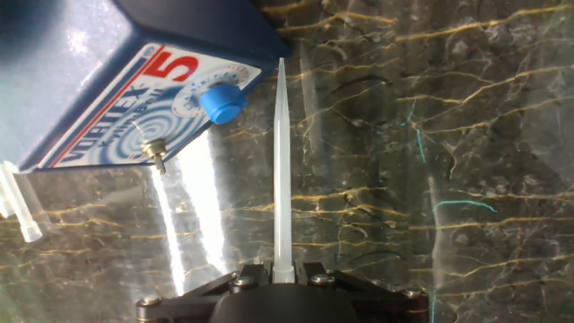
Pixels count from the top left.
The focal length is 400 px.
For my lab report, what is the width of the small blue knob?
~2.5 cm
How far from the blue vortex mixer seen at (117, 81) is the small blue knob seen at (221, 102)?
~5.9 cm
